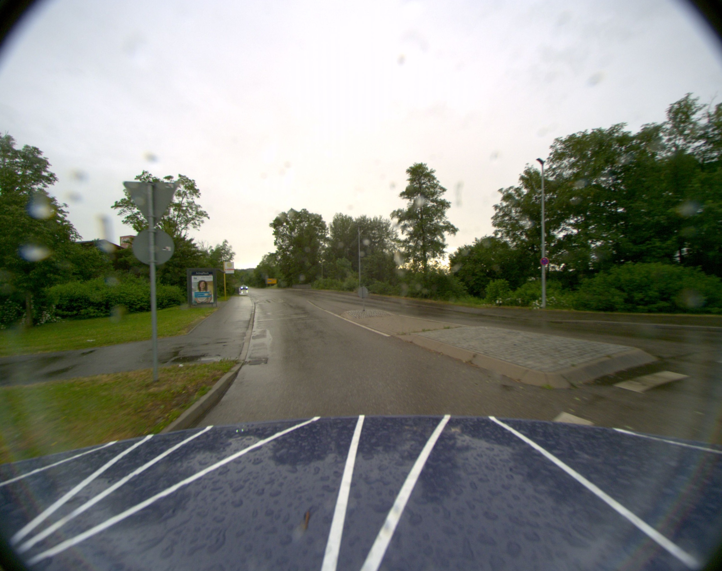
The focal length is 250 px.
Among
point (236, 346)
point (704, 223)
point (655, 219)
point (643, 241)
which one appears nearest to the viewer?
point (236, 346)

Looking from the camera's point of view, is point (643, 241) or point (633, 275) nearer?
point (633, 275)

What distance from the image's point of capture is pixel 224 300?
73.6 feet

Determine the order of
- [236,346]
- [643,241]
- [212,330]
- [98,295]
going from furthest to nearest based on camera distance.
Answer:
[98,295] → [643,241] → [212,330] → [236,346]

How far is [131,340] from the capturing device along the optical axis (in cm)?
817

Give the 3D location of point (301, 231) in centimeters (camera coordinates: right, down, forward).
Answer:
(-1651, -1541, 6886)

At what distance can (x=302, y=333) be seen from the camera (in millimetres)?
9445

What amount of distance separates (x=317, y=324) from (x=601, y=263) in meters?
18.1

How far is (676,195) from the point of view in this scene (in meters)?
14.5

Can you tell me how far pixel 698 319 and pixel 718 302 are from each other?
5.83 ft

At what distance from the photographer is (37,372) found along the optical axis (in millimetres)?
5498

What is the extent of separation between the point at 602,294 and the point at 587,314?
3.73ft

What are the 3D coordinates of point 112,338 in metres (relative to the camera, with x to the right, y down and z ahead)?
(-8.37, 1.68, 8.49)

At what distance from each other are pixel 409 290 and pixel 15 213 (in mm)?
21894

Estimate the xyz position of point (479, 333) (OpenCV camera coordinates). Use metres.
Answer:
(3.30, 1.28, 7.16)

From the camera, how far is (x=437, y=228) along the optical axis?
21.6 m

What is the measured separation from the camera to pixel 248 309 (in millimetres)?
16038

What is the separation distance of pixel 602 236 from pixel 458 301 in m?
8.38

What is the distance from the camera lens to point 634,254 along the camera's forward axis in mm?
13200

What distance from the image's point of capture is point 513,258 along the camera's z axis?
2062cm

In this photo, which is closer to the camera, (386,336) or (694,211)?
(386,336)

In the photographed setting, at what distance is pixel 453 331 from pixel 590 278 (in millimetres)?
12940

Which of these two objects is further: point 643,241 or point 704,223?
point 643,241
